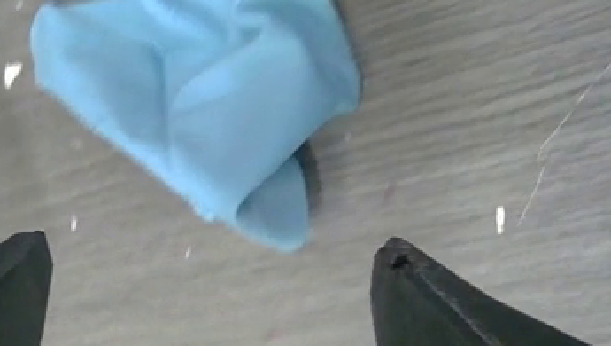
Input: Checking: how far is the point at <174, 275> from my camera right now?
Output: approx. 11.4 inches
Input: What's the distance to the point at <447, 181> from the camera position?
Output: approx. 9.8 inches
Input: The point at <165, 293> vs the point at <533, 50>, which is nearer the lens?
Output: the point at <533, 50>
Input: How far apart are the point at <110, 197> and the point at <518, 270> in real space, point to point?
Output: approx. 5.8 inches
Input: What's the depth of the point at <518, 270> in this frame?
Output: approx. 9.9 inches
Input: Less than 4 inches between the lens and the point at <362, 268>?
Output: nope
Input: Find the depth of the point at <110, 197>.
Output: approx. 11.3 inches
